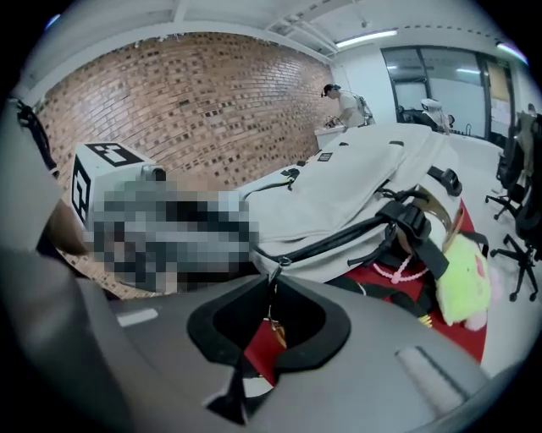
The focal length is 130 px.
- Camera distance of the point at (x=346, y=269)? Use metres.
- 0.132 metres.
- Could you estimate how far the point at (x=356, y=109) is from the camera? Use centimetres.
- 139.2 centimetres.
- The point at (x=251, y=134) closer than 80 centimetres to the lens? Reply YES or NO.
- NO.
